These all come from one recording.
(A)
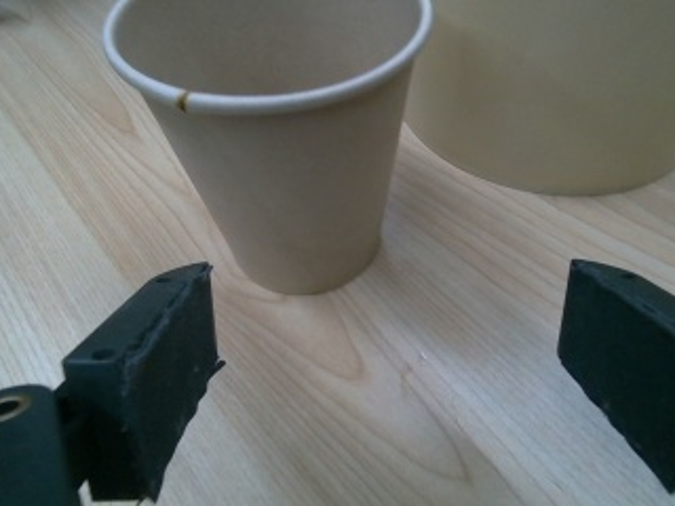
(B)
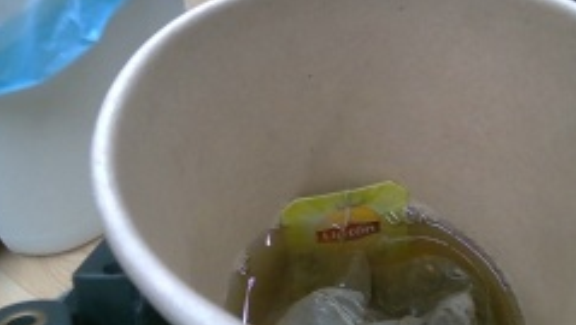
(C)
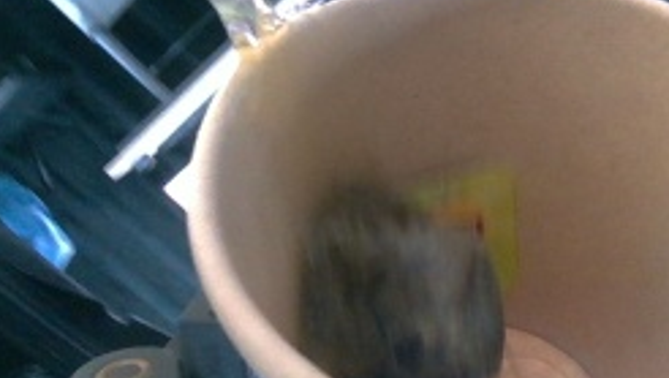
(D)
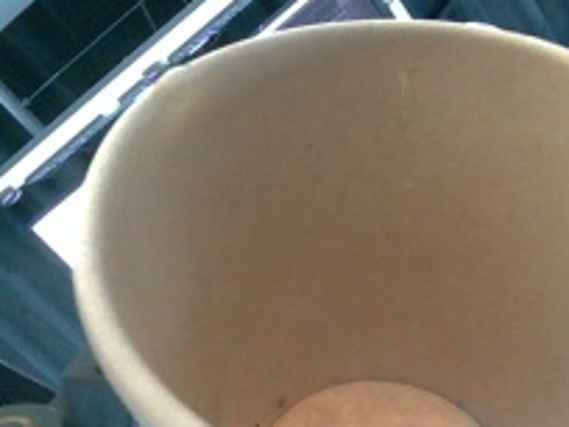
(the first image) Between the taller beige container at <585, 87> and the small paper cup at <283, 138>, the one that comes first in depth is the small paper cup.
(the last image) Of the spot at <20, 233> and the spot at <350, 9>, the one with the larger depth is the spot at <20, 233>.
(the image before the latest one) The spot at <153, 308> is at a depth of 2387 mm.
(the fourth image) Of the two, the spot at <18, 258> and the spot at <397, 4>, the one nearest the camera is the spot at <397, 4>.
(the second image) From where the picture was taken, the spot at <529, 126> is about 93 mm away.
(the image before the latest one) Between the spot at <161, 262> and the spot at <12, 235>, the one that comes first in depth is the spot at <12, 235>.
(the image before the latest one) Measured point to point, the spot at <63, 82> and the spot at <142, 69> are 219 mm apart.
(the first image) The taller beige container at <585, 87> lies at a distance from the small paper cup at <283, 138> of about 103 mm.
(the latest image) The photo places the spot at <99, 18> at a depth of 1977 mm.
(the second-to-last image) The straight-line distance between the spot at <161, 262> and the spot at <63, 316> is 1113 mm.
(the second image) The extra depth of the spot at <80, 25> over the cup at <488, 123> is 124 mm.
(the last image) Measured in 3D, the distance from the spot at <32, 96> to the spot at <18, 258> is 573 mm.
